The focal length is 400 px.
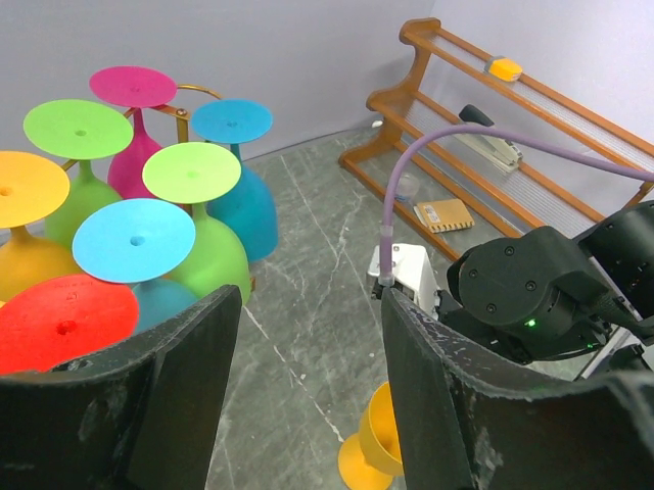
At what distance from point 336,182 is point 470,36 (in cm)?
42.3

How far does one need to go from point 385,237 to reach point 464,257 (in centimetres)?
6.2

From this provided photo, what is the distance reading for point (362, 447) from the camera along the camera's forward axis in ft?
1.362

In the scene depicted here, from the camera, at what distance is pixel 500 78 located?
0.673 m

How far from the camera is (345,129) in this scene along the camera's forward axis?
3.373 feet

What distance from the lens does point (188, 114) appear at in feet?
1.231

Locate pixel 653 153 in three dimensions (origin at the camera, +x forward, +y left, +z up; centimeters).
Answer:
(58.4, -48.3, 13.9)

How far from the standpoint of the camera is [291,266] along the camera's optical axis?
69.7cm

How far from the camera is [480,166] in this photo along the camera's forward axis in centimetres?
79.0

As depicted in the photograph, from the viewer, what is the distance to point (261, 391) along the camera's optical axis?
546 millimetres

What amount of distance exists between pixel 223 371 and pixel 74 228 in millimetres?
300

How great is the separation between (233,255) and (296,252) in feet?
1.109

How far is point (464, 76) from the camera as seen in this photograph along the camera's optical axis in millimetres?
887

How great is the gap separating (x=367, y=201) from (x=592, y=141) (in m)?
0.409

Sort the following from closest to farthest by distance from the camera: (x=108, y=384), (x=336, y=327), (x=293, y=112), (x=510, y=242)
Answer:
(x=108, y=384), (x=510, y=242), (x=336, y=327), (x=293, y=112)

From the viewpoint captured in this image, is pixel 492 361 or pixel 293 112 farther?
pixel 293 112

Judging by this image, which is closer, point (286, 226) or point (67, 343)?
point (67, 343)

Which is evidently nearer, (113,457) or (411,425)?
(113,457)

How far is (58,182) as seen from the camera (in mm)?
277

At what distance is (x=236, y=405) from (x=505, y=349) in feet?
1.190

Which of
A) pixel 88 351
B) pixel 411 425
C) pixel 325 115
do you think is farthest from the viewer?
pixel 325 115

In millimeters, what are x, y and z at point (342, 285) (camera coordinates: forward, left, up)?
(690, -29, -65)

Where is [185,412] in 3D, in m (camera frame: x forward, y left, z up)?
(0.097, 0.034, -0.040)
